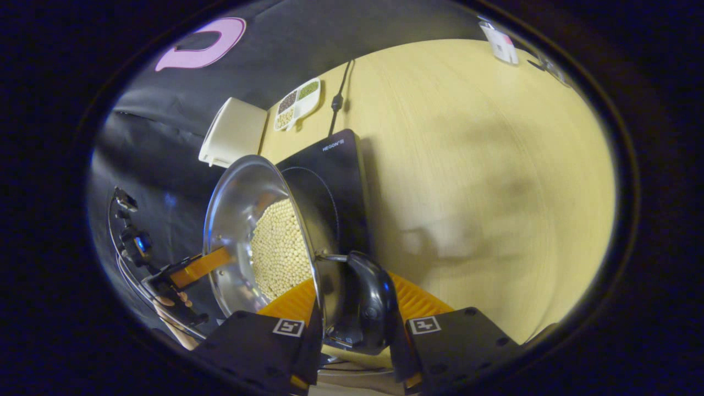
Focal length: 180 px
Operator: Give me the direct distance from pixel 349,236 to pixel 216,190. (in inches)
Robot: Estimated: 9.6 inches.
Operator: Range to pixel 420,174, in inches?
Robot: Looks like 8.1 inches.
Operator: How far off is pixel 347,165 from whoever took this picture, in inches?
Robot: About 8.2 inches from the camera.
